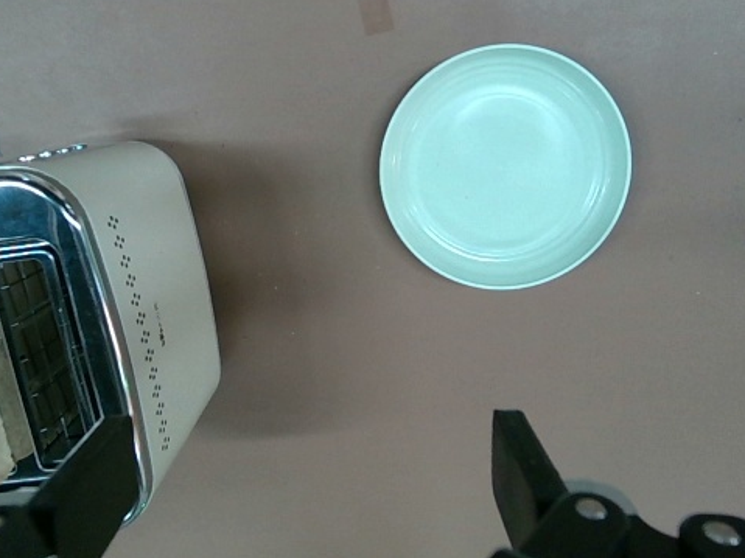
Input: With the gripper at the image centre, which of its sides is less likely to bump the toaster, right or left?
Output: right
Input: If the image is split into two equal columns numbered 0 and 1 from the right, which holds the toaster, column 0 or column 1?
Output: column 1
